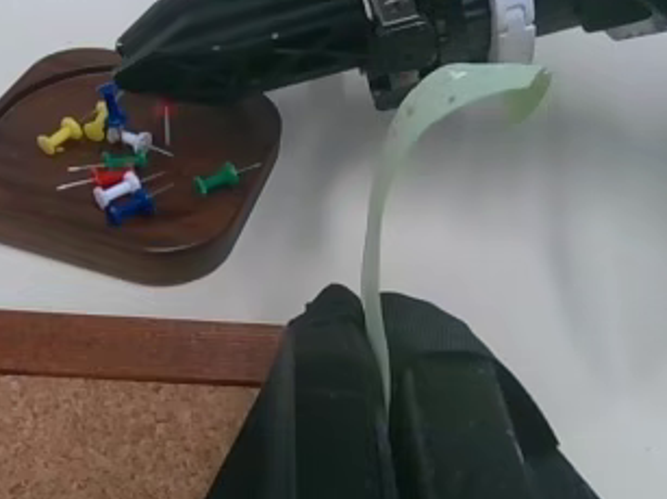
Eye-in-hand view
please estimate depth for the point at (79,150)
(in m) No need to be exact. Its depth is about 0.26 meters.
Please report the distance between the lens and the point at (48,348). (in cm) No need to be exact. 20 centimeters.
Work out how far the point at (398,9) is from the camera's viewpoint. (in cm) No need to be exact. Depth: 22 centimeters.
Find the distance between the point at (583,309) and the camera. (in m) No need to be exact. 0.26 meters or so.
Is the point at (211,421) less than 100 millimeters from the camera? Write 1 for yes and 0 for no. 0
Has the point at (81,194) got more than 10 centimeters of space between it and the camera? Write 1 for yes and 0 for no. 1
